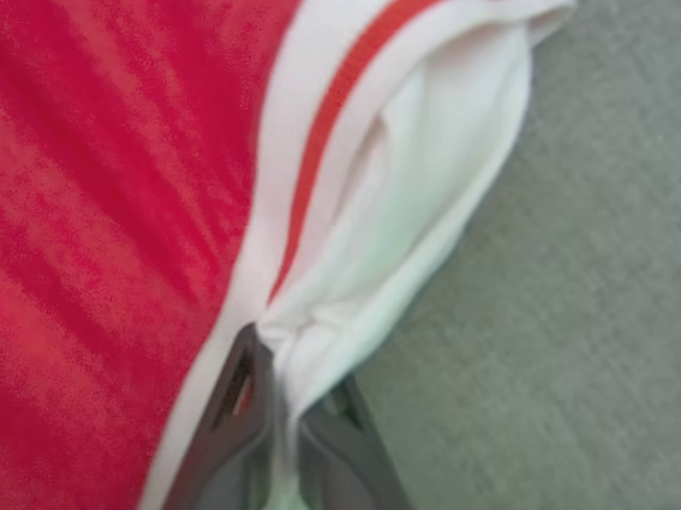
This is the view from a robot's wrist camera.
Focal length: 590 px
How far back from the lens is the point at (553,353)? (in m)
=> approximately 0.114 m
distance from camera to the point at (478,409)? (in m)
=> approximately 0.111 m
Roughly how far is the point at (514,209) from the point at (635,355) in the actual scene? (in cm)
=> approximately 3.7 cm
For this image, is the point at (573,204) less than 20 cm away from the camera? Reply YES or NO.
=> YES
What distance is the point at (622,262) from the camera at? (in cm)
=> approximately 11.7 cm
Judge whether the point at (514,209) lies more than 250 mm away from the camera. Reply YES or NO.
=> NO
